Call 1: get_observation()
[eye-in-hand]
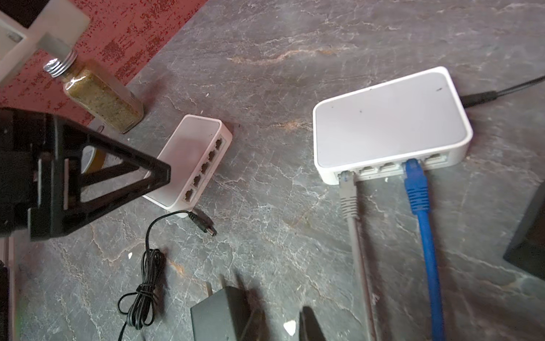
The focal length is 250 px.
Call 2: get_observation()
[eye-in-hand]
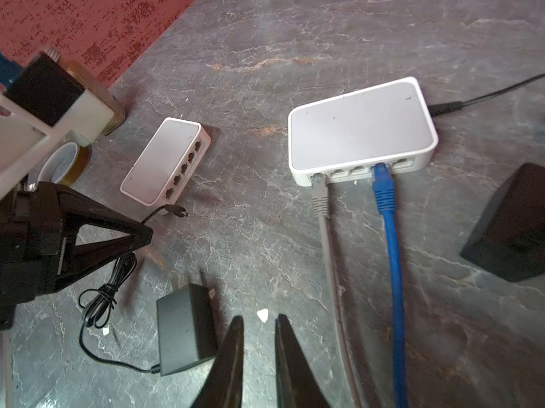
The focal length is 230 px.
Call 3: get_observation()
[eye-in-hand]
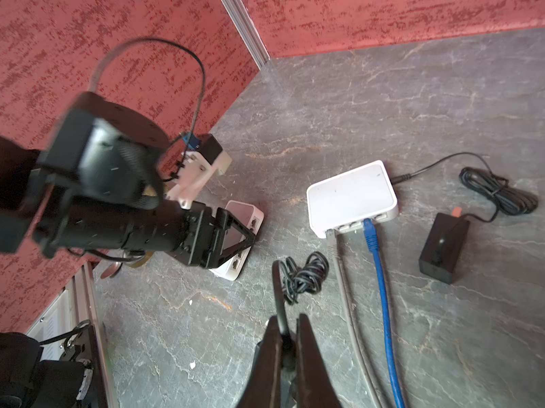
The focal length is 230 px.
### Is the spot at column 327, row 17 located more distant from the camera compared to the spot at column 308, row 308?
Yes.

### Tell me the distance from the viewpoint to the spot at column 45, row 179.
Looks like 181 mm.

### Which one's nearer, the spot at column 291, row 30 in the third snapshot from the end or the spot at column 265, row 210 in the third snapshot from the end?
Looks like the spot at column 265, row 210 in the third snapshot from the end.

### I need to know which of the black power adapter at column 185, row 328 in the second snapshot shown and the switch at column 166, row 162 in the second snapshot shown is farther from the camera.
Farther: the switch

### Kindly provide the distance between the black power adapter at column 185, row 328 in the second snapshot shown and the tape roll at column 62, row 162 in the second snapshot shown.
I'd say 359 mm.

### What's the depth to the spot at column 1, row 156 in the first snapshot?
The depth is 133 mm.

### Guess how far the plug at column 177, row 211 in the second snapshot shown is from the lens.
Depth: 231 mm.

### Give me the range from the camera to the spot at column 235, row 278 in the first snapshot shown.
About 199 mm.

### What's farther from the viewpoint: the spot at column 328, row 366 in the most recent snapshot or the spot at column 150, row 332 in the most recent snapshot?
That would be the spot at column 150, row 332 in the most recent snapshot.

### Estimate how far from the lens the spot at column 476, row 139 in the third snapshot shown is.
It's 253 mm away.

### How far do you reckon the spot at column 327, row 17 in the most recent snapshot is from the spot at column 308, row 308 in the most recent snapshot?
That's roughly 557 mm.

